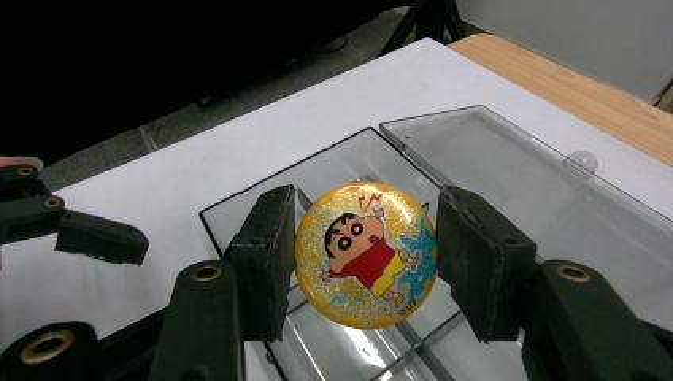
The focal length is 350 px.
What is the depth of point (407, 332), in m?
0.180
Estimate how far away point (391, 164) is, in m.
0.231
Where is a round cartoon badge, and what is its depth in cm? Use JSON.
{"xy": [365, 250], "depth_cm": 8.6}
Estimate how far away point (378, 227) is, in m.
0.088
